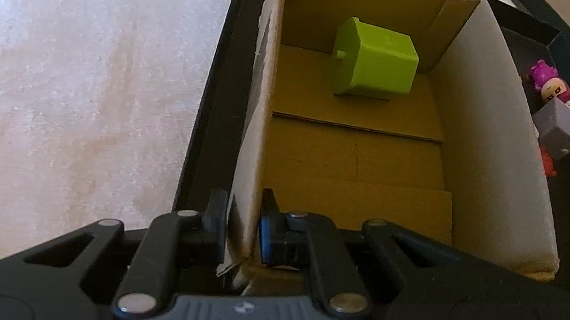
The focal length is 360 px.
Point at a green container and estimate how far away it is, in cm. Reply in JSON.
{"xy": [375, 62], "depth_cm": 21.4}
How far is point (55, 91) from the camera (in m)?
0.247
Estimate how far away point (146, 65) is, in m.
0.269
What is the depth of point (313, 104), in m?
0.240
